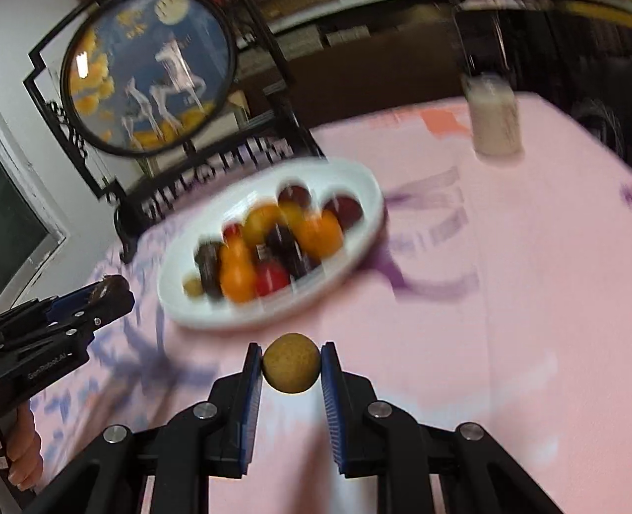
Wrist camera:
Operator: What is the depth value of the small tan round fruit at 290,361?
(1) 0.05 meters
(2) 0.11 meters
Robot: (2)
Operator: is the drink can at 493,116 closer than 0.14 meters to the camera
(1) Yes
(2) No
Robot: (2)
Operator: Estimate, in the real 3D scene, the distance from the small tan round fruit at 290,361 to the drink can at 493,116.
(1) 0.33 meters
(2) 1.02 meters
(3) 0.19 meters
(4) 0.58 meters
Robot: (1)
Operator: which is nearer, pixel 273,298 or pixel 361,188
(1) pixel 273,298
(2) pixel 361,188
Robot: (1)
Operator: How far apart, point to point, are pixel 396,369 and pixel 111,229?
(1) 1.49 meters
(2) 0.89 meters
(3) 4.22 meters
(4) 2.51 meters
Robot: (1)
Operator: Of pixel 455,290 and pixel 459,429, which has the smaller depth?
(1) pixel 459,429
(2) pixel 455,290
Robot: (1)
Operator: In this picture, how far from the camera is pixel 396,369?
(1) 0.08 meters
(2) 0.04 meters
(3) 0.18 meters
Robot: (3)
